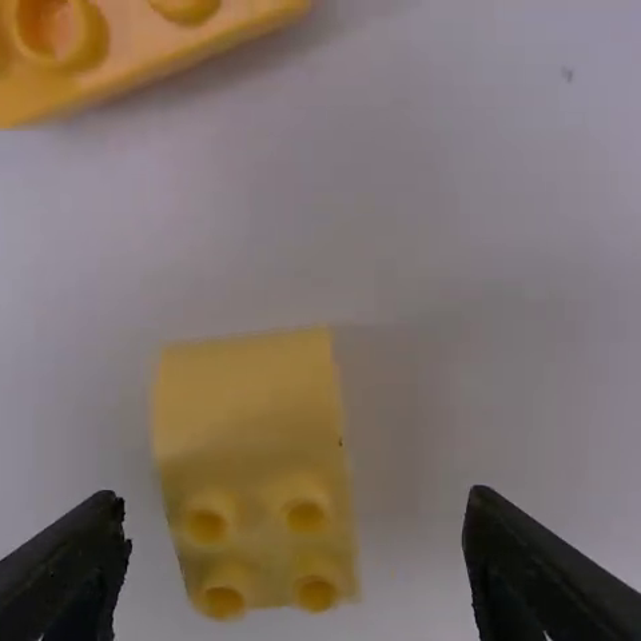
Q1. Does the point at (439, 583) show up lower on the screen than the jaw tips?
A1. Yes.

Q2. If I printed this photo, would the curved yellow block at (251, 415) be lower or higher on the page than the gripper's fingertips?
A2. Higher.

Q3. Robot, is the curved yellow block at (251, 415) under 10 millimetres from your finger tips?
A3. No.

